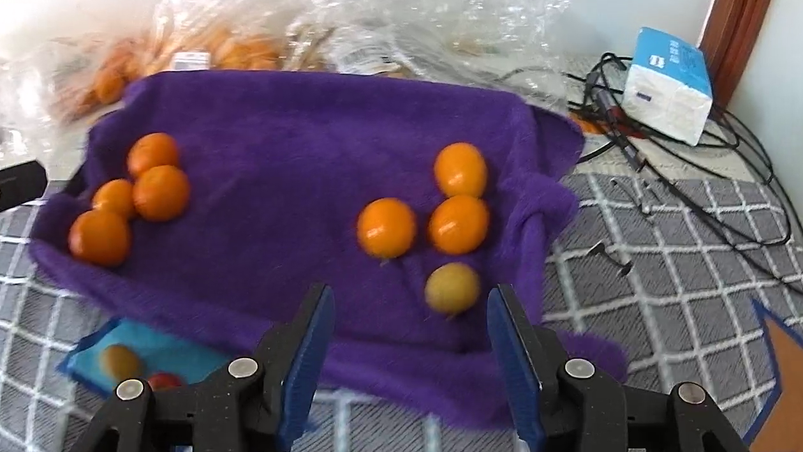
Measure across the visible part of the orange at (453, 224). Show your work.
Physical size ≈ 3.1 cm
Edge pixels: (431, 220), (486, 230)
Apparent size = √((486 − 431)² + (230 − 220)²) = 56 px
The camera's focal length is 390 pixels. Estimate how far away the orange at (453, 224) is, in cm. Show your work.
Depth = focal length × physical size ÷ apparent size = 390 × 3.1 ÷ 56 = 21.6 cm
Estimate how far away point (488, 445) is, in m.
0.156
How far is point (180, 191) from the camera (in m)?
0.230
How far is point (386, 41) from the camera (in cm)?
31.5
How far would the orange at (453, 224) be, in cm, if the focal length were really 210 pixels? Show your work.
Depth = focal length × physical size ÷ apparent size = 210 × 3.1 ÷ 56 = 11.6 cm
